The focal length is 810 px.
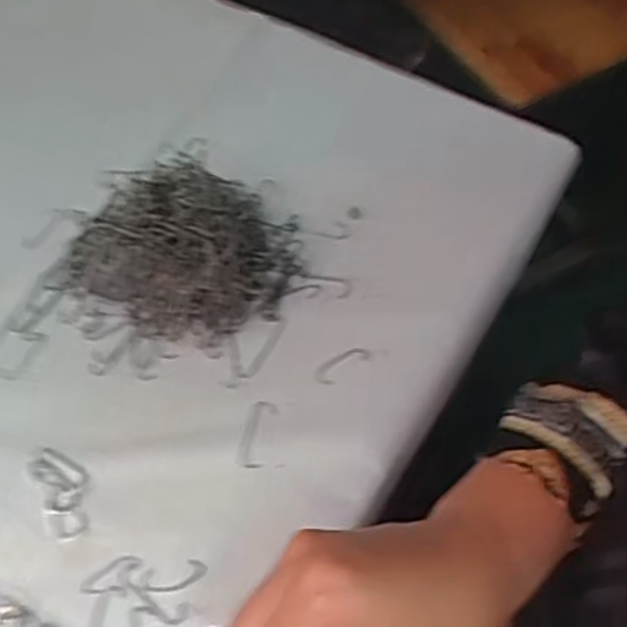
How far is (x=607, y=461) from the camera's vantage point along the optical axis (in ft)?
1.12

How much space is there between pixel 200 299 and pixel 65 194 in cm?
14.7

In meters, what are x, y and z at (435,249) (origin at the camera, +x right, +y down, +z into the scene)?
(0.084, -0.044, 0.560)

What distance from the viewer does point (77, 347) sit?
1.702ft

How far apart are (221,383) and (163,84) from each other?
0.27 m

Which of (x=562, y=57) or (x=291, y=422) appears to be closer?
(x=291, y=422)

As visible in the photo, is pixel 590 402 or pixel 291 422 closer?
pixel 590 402

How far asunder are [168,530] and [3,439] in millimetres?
119

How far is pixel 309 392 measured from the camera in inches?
19.79

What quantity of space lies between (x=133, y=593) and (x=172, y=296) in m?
0.18

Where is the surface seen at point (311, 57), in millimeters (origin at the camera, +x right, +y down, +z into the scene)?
(-2, -201, 628)

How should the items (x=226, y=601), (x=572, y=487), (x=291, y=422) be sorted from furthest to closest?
(x=291, y=422), (x=226, y=601), (x=572, y=487)

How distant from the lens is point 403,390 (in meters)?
0.51

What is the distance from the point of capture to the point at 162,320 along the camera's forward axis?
0.52m

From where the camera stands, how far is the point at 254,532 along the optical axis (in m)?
0.46

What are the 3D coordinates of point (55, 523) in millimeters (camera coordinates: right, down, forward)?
(-148, 121, 465)

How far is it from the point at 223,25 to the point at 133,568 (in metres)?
0.45

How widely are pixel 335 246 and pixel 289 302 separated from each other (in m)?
0.05

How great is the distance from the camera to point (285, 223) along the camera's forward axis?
1.833 feet

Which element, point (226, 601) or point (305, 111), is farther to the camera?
point (305, 111)

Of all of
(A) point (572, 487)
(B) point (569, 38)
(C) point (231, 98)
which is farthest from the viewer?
(B) point (569, 38)

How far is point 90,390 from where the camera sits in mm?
505

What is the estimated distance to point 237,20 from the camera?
673mm
